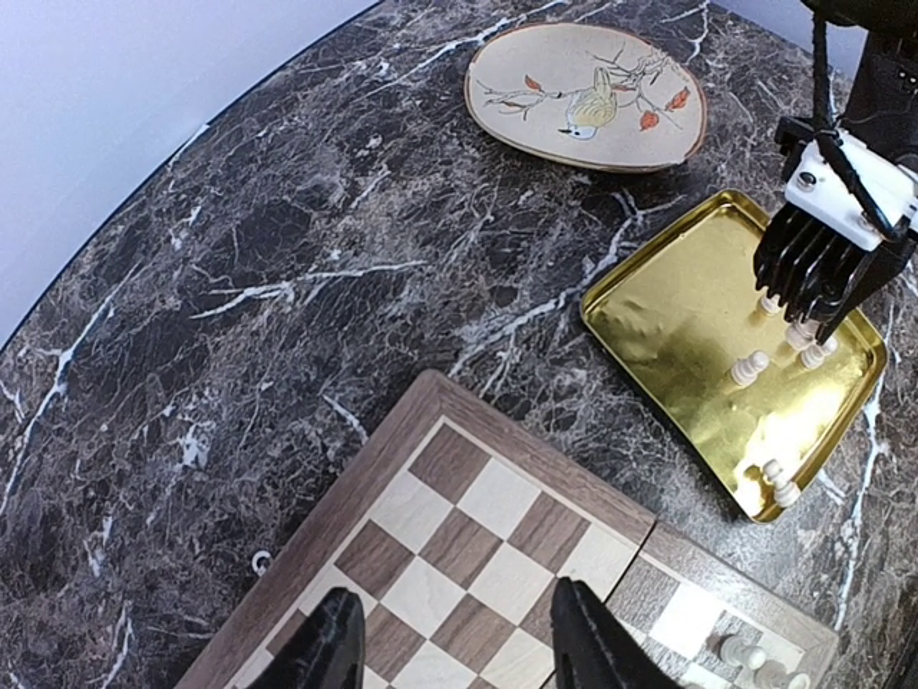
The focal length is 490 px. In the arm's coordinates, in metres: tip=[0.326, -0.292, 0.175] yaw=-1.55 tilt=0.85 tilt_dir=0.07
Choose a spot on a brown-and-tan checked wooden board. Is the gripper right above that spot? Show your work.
Brown-and-tan checked wooden board: at (453, 523)
Spot straight below the gripper: (474, 580)
Gap right in the image ≈ -0.009 m
Gap up in the image ≈ 0.028 m
Image right, in the arm's axes = (cos(yaw), sin(yaw)) = (cos(-1.55), sin(-1.55)) = (0.021, -1.000)
Image up, in the arm's axes = (-sin(yaw), cos(yaw)) = (1.000, 0.021)
Move = gap right × image right + gap up × image up = -0.009 × (0.021, -1.000) + 0.028 × (1.000, 0.021) = (0.028, 0.010) m
Target = tip + move = (0.326, -0.292) + (0.028, 0.010) = (0.354, -0.282) m
Length of the move = √(0.028² + 0.010²) = 0.030 m
Lined up (within 0.02 m)? 0.030 ≥ 0.02, so no
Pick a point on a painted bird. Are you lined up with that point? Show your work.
Painted bird: at (591, 111)
Spot straight below the gripper: (474, 580)
Gap right in the image ≈ 0.105 m
Gap up in the image ≈ 0.323 m
Image right, in the arm's axes = (cos(yaw), sin(yaw)) = (cos(-1.55), sin(-1.55)) = (0.021, -1.000)
Image up, in the arm's axes = (-sin(yaw), cos(yaw)) = (1.000, 0.021)
Move = gap right × image right + gap up × image up = 0.105 × (0.021, -1.000) + 0.323 × (1.000, 0.021) = (0.325, -0.098) m
Target = tip + move = (0.326, -0.292) + (0.325, -0.098) = (0.651, -0.390) m
Length of the move = √(0.325² + (-0.098)²) = 0.339 m
Lined up (within 0.02 m)? 0.339 ≥ 0.02, so no
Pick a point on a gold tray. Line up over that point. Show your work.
Gold tray: at (677, 315)
Spot straight below the gripper: (474, 580)
Gap right in the image ≈ 0.131 m
Gap up in the image ≈ 0.144 m
Image right, in the arm's axes = (cos(yaw), sin(yaw)) = (cos(-1.55), sin(-1.55)) = (0.021, -1.000)
Image up, in the arm's axes = (-sin(yaw), cos(yaw)) = (1.000, 0.021)
Move = gap right × image right + gap up × image up = 0.131 × (0.021, -1.000) + 0.144 × (1.000, 0.021) = (0.147, -0.128) m
Target = tip + move = (0.326, -0.292) + (0.147, -0.128) = (0.473, -0.420) m
Length of the move = √(0.147² + (-0.128)²) = 0.195 m
Lined up before moving (within 0.02 m)? 0.195 ≥ 0.02, so no
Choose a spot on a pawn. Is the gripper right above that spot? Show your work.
Pawn: at (748, 369)
Spot straight below the gripper: (474, 580)
Gap right in the image ≈ 0.166 m
Gap up in the image ≈ 0.103 m
Image right, in the arm's axes = (cos(yaw), sin(yaw)) = (cos(-1.55), sin(-1.55)) = (0.021, -1.000)
Image up, in the arm's axes = (-sin(yaw), cos(yaw)) = (1.000, 0.021)
Move = gap right × image right + gap up × image up = 0.166 × (0.021, -1.000) + 0.103 × (1.000, 0.021) = (0.106, -0.164) m
Target = tip + move = (0.326, -0.292) + (0.106, -0.164) = (0.432, -0.456) m
Length of the move = √(0.106² + (-0.164)²) = 0.195 m
Lined up (within 0.02 m)? 0.195 ≥ 0.02, so no
